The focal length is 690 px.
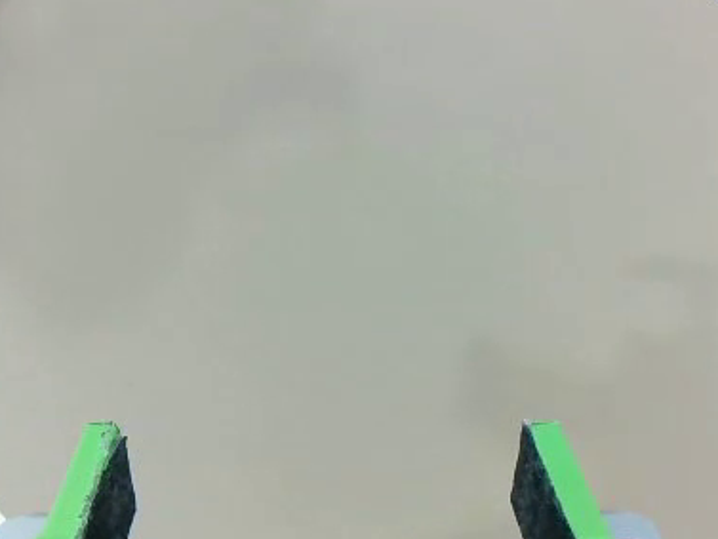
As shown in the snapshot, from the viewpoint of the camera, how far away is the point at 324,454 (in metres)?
0.385

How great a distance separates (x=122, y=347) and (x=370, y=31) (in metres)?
0.252

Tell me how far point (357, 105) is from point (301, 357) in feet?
0.517

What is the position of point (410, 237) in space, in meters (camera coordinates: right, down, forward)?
(0.030, -0.019, 0.407)

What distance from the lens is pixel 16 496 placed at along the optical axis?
37.4 cm

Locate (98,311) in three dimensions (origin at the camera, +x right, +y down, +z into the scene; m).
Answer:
(-0.157, 0.025, 0.394)

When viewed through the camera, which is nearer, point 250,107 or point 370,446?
point 370,446

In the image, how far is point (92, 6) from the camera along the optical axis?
16.47 inches

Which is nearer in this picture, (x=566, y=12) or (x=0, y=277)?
(x=0, y=277)

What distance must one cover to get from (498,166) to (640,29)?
0.514 feet

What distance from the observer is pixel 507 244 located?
1.340ft

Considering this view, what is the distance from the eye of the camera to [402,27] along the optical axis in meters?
0.430

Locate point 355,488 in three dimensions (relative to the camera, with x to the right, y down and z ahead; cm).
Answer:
(-0.2, 12.6, 38.2)

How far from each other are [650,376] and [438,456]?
0.141 meters

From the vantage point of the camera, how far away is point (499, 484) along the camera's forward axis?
15.10 inches

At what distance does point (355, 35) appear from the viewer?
42.8cm

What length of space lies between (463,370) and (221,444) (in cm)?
14.7

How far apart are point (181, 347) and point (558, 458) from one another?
0.303 m

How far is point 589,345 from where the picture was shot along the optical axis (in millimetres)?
400

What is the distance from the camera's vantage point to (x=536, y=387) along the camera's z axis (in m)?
0.395
